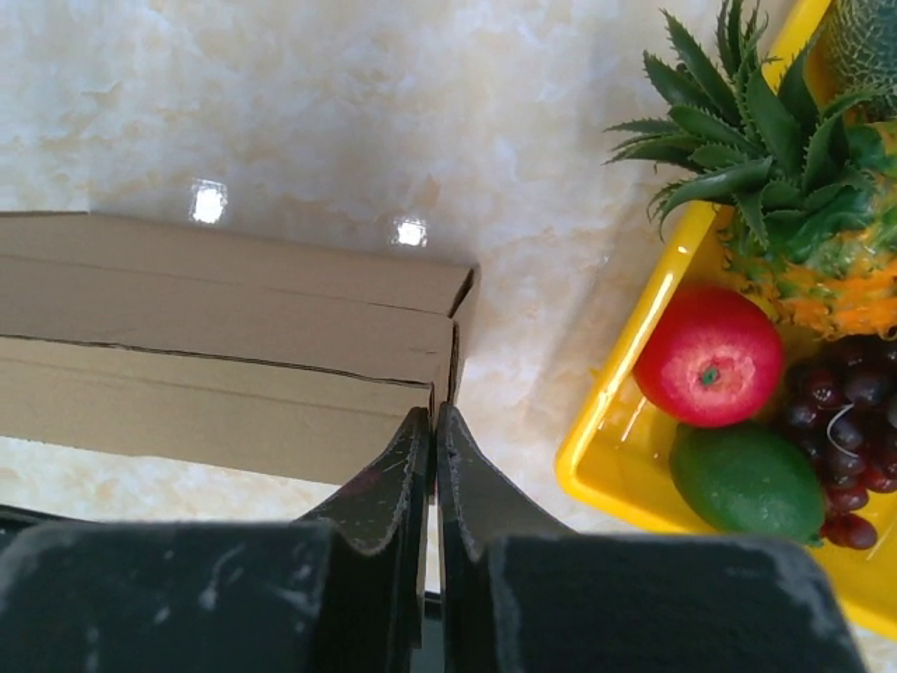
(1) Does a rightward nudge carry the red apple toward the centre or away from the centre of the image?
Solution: away from the centre
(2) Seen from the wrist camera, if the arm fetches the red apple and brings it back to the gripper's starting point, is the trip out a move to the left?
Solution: no
